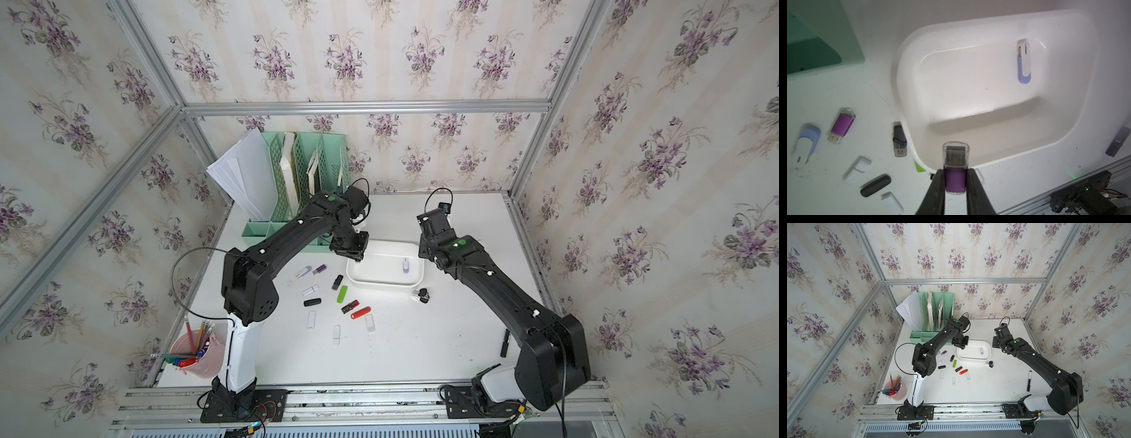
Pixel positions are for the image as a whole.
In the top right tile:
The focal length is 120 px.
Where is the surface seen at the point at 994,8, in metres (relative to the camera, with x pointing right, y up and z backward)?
(0.051, 0.126, -0.166)

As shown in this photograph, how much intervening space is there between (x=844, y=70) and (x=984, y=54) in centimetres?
19.0

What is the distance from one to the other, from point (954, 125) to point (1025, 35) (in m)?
0.17

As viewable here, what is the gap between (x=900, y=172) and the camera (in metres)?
0.22

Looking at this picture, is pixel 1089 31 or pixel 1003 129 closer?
pixel 1089 31

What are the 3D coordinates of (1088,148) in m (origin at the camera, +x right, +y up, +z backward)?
(0.344, -0.104, -0.316)

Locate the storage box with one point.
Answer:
[902,74]

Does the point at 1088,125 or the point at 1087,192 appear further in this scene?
the point at 1087,192

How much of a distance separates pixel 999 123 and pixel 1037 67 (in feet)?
0.37

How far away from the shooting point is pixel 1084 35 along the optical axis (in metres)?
0.15

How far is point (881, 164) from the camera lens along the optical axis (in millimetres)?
210

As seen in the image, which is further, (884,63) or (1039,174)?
(1039,174)

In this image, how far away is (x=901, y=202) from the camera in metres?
0.25

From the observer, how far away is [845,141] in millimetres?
185

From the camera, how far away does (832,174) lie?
0.649 feet

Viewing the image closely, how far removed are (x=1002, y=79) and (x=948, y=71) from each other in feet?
0.30

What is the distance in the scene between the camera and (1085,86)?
170mm

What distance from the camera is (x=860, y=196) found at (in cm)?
22.3
